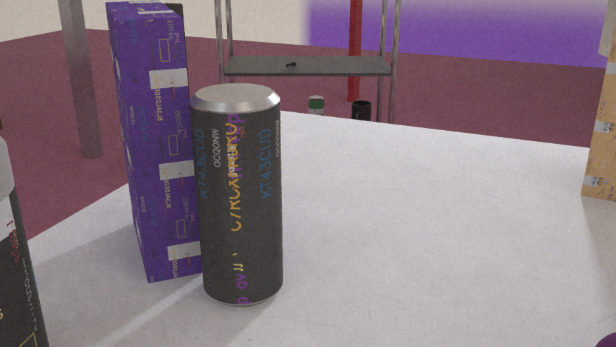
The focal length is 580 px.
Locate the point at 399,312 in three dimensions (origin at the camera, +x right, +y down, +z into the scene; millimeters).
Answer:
(58, 87, 363)

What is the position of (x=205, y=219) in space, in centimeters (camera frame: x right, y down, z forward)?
(-6.1, 2.8, 34.7)

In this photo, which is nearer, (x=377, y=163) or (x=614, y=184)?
(x=614, y=184)

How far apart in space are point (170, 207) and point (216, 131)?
0.272ft

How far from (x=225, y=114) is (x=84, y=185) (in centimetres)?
214.7

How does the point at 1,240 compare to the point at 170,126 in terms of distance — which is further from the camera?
the point at 170,126

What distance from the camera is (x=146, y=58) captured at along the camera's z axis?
0.34 meters

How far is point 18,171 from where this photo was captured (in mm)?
2415

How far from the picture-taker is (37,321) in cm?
28.2

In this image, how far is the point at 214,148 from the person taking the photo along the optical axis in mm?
323

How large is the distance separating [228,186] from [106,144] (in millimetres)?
2561

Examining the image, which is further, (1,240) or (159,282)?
(159,282)

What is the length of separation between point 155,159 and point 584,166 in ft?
1.45

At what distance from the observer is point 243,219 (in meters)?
0.34

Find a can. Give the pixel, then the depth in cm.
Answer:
(238,191), 33.2 cm

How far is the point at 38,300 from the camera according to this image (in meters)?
0.28

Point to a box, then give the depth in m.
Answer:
[156,135], 0.356 m

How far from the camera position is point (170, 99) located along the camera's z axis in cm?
35.1

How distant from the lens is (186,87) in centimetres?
35.2
